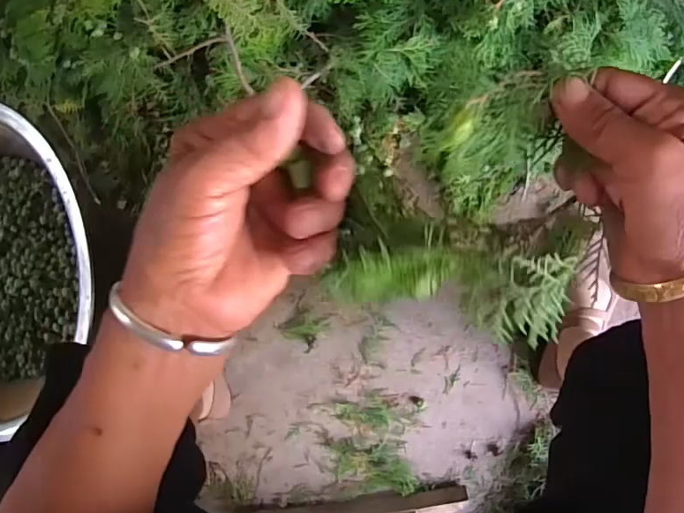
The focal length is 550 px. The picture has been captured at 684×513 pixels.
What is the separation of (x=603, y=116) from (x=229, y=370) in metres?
0.613

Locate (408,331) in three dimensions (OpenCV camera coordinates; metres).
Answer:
(0.086, 0.099, 0.707)

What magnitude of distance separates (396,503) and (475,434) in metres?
0.146

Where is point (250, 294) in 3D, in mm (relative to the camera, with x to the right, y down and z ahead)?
(-40, 17, 234)

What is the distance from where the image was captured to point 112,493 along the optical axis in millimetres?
226

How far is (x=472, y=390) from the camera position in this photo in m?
0.708

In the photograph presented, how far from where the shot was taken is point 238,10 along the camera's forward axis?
0.570 meters

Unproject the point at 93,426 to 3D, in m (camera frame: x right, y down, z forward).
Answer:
(-0.113, 0.080, 0.221)

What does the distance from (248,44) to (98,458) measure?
0.522 m

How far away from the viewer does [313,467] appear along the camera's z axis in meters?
0.723

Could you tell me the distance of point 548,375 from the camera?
26.08 inches

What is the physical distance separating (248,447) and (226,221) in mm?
592

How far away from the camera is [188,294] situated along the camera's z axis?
219 millimetres

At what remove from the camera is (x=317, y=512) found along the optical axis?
712 millimetres

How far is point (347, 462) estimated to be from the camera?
720 millimetres

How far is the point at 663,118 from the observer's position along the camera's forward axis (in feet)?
0.663
